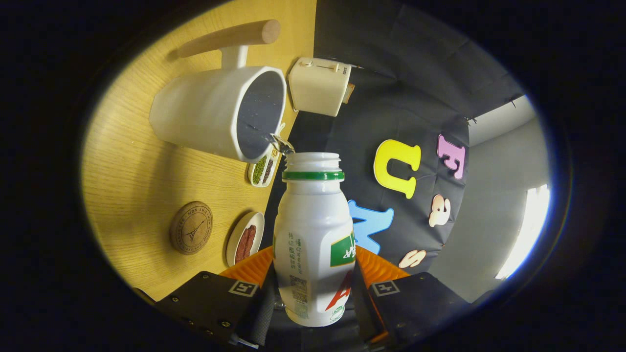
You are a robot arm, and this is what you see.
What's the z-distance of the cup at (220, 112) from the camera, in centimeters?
Close to 5.9 cm.
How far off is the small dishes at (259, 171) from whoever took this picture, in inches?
The small dishes at (259, 171) sits about 13.0 in away.
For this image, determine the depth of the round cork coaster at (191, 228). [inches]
6.0 in.
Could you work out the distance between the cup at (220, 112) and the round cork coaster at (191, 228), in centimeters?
18.2 cm
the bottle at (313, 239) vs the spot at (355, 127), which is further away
the spot at (355, 127)
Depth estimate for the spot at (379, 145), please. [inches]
26.8 in or so.
